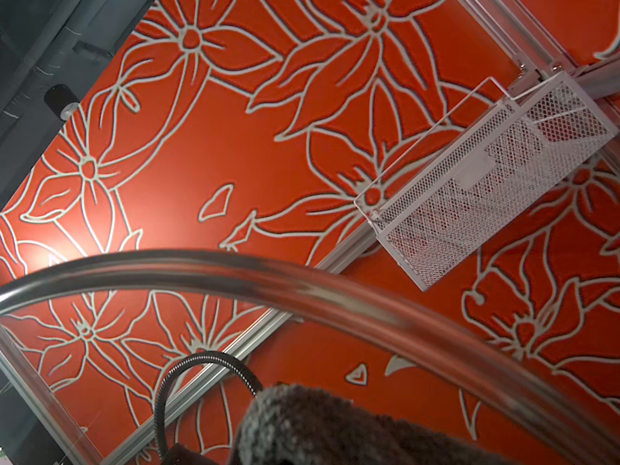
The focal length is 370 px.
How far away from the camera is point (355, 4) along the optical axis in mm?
572

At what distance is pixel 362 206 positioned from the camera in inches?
24.01

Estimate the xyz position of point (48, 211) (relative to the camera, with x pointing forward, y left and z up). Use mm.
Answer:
(660, 517, 39)

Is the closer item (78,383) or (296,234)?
(296,234)

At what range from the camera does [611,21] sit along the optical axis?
1.438 feet

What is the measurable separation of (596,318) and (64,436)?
0.956 m

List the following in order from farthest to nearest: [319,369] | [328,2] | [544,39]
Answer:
[319,369]
[328,2]
[544,39]

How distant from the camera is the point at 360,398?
65.3 cm

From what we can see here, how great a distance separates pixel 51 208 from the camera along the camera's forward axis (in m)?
0.658

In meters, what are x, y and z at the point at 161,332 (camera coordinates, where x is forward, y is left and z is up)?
(0.670, 0.287, -0.179)

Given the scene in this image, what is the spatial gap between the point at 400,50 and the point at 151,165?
1.479 ft

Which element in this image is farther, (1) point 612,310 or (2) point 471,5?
(1) point 612,310

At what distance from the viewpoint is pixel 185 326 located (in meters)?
0.665

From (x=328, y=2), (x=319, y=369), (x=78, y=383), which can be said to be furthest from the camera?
(x=78, y=383)

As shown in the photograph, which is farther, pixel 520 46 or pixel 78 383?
pixel 78 383

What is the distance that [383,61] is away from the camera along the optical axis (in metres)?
0.580

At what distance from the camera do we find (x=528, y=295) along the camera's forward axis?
0.608m

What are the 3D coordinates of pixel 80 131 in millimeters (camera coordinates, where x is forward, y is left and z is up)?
(633, 432, 177)

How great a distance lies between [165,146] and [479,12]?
525mm

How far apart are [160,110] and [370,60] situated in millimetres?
362

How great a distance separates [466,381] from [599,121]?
0.446 metres

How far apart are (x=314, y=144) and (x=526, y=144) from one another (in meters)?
0.292

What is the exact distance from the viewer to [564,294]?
60.3cm
